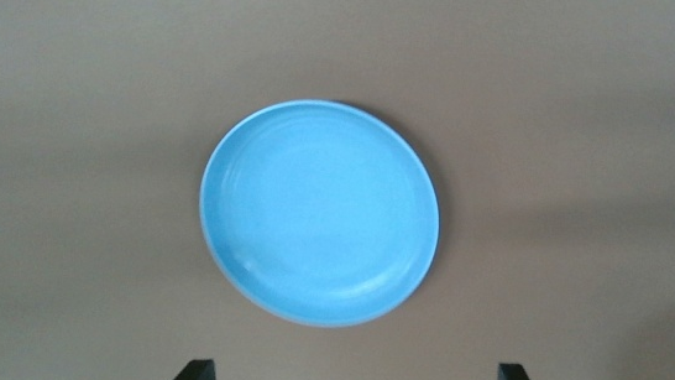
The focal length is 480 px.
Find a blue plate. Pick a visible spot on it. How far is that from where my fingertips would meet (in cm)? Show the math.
Where the fingertips would meet: pixel (361, 374), depth ≈ 16.4 cm
Blue plate: pixel (319, 211), depth ≈ 40.9 cm
Forward = object depth − fingertip depth = 40.9 − 16.4 = 24.5 cm
Right of the fingertips ≈ -5.1 cm
Down from the fingertips ≈ -5.0 cm
Straight-line distance = √(forward² + right² + down²) = √(24.5² + (-5.1)² + (-5.0)²) = 25.5 cm
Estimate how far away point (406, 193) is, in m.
0.39
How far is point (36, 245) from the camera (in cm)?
45.5
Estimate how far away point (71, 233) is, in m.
0.45
